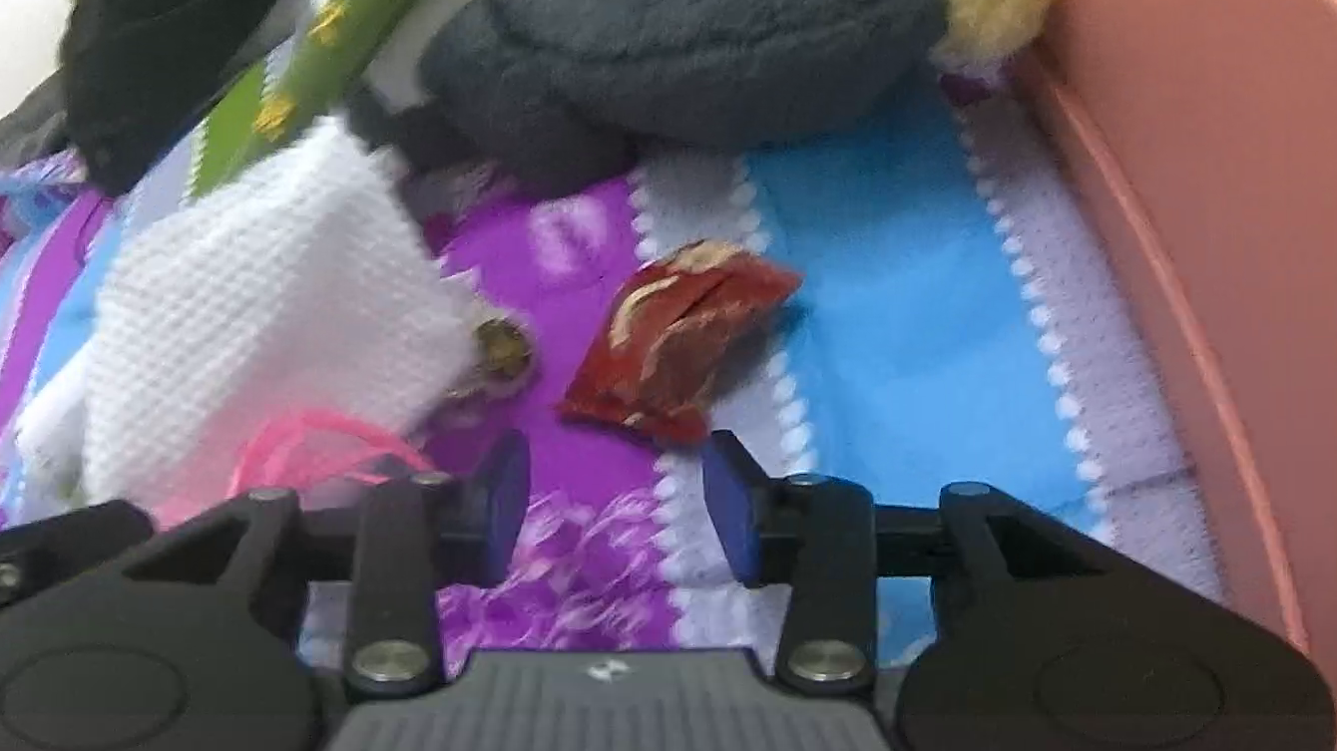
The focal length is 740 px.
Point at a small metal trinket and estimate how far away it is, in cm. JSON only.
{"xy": [499, 352], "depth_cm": 23.1}
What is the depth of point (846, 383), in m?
0.196
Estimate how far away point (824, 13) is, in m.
0.177
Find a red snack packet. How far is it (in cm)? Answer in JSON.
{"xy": [680, 341], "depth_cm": 20.5}
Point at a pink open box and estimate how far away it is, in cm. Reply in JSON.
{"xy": [1199, 52], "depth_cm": 10.2}
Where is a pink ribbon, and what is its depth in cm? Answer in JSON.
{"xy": [321, 452], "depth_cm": 16.7}
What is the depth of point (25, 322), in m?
0.437
